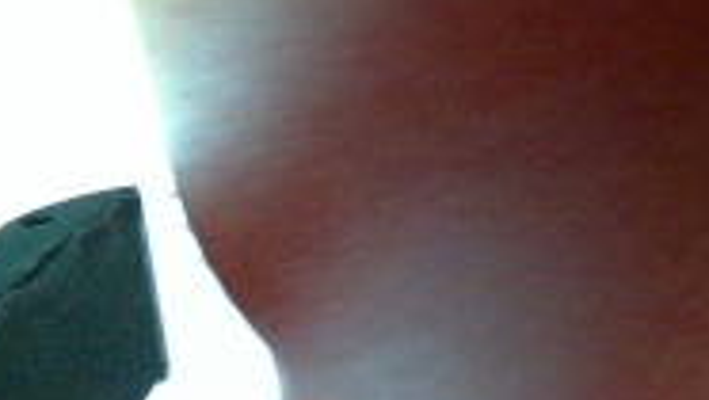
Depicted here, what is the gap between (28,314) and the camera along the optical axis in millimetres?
75

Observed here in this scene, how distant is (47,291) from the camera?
77mm

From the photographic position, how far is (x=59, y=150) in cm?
20.2

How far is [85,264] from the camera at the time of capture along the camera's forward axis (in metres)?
0.083

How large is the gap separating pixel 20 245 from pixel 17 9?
0.179 m

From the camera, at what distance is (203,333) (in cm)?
14.6

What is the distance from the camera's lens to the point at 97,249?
0.084 meters

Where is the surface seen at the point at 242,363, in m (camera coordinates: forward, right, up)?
(0.140, -0.018, -0.027)

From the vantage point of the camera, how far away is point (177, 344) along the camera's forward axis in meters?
0.145

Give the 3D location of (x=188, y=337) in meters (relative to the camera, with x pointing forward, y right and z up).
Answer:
(0.146, -0.027, -0.023)

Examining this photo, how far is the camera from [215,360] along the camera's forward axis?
0.464 ft

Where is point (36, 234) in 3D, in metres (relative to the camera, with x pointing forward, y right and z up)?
(0.085, -0.029, -0.003)

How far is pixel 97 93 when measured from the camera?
21.7 cm
